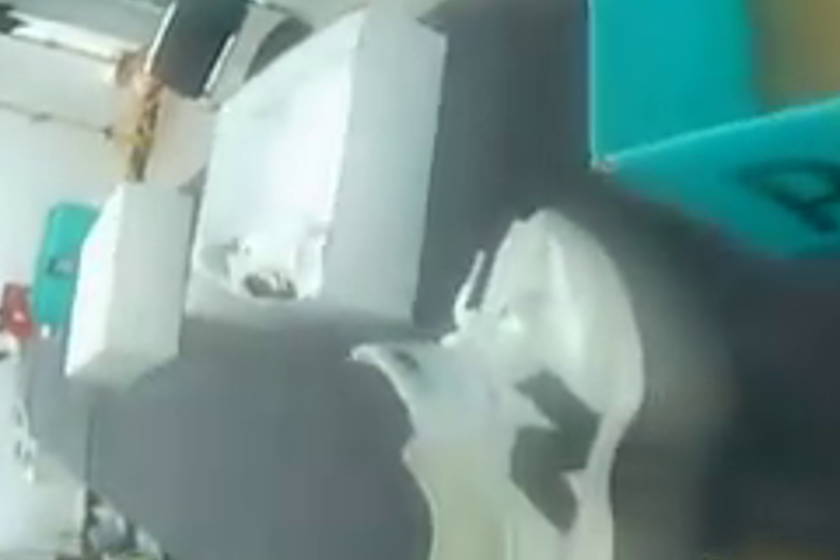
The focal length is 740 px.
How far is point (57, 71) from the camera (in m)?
4.129
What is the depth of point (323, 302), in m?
0.633
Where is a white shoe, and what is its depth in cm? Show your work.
Position in the image: (523, 404)
Edge pixels: (404, 455), (643, 404)
Apparent span = √((643 - 404)² + (455 - 404)²) = 244 px
Actual span ≈ 15.5 cm
Distance = focal length · actual span / apparent span = 740 · 15.5 / 244 = 47.0 cm
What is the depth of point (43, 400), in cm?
268.4
